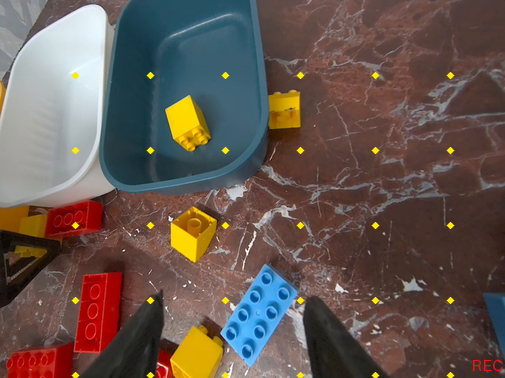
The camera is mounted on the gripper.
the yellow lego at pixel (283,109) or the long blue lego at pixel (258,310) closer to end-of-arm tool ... the long blue lego
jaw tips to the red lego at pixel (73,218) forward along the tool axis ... 159 mm
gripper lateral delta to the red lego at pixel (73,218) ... 179 mm left
